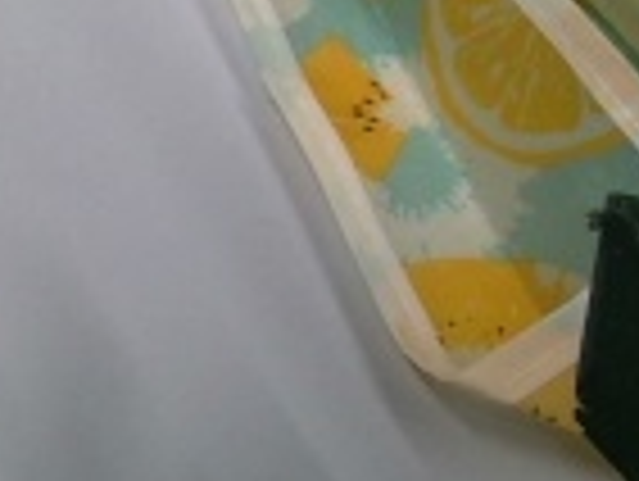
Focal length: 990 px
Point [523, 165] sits 16.3 cm from the camera.
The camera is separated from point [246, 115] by 17.2 cm.
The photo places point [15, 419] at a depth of 14.0 cm.
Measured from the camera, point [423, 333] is 15.1 cm away.
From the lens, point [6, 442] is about 13.8 cm away.
